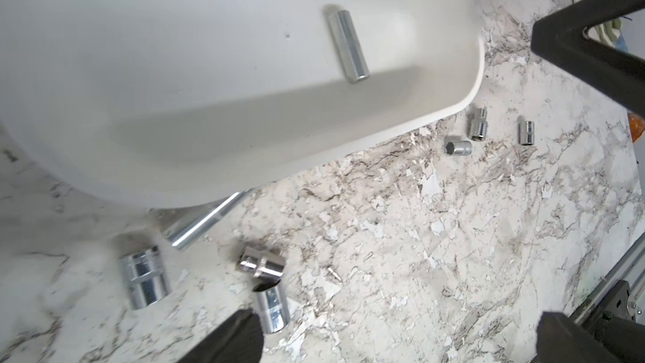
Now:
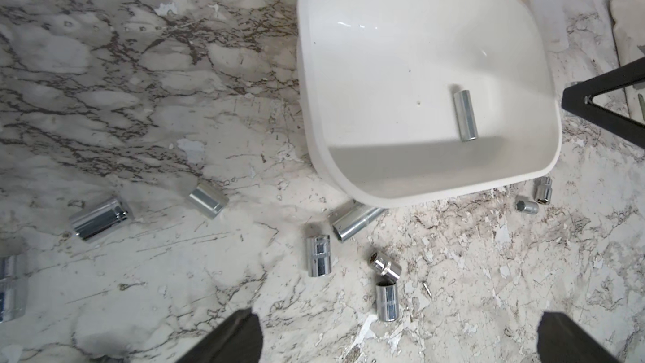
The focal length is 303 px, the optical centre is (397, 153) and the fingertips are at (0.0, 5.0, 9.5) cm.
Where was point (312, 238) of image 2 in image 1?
[127, 256]
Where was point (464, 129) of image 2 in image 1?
[349, 65]
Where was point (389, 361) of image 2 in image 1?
out of view
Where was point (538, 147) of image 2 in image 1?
[460, 73]
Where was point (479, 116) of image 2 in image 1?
[372, 45]
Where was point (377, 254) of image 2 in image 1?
[245, 252]
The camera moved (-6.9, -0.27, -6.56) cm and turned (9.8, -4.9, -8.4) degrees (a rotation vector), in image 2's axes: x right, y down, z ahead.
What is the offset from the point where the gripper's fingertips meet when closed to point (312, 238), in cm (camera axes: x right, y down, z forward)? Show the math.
Same point in image 1: (127, 256)
Lens distortion: small
Corrected for the turn = (127, 256) rotated by (-9.8, 4.9, 8.4) degrees = (140, 268)
Shift in x = 140 - 312 = -172 px
Pixels from centre = 140 - 397 = -257 px
Depth = (focal length · move right - pixels from centre · move ahead) / shift = (303 · (-6.9) - (-257) · (-6.56)) / (-172) = (-2090.7 - 1685.92) / (-172) = -3776.62 / (-172) = 22.0 cm
Right of the camera ≈ -6.2 cm
Down from the camera ≈ 5.7 cm
From the fingertips = (right, down, depth) - fingertips = (-6.2, 5.7, 22.0) - (0.0, 5.0, 9.5) = (-6.2, 0.7, 12.5) cm
Between the fingers? no
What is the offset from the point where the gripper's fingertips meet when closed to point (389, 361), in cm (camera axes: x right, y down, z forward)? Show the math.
Same point in image 1: out of view, so can't triangulate
Depth ≈ 24.7 cm
Right of the camera ≈ -0.7 cm
Down from the camera ≈ 15.9 cm
From the fingertips = (right, down, depth) - fingertips = (-0.7, 15.9, 24.7) - (0.0, 5.0, 9.5) = (-0.7, 10.9, 15.2) cm
Between the fingers? no
